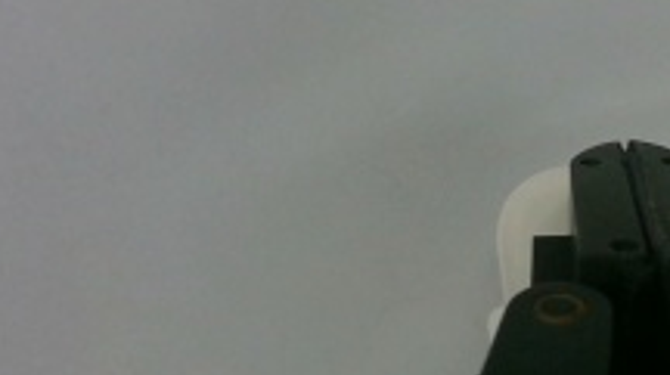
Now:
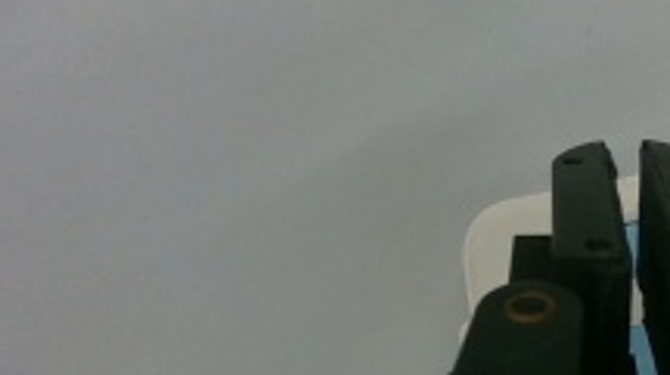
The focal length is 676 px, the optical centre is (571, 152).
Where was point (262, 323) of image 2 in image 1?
[257, 307]
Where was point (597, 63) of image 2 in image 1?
out of view
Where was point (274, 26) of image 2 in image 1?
out of view
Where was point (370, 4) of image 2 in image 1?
out of view
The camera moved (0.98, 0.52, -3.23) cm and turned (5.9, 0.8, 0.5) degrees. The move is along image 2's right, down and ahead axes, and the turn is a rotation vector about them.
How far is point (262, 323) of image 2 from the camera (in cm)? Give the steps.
Same point in image 1: (257, 307)
Lens distortion: small
Without the rotation = (257, 307) rotated by (-5.9, -0.8, -0.5) degrees = (238, 387)
Parallax in y = 387 - 323 = 64 px
Pixels from centre = 387 - 152 = 235 px
Depth = (focal length * move down - pixels from centre * move ahead) / parallax = (676 * 0.52 - 235 * (-3.23)) / 64 = (351.52 - (-759.05)) / 64 = 1110.57 / 64 = 17.4 cm
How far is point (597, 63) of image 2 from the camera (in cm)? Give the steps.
Same point in image 1: out of view, so can't triangulate
Estimated depth: about 18.4 cm
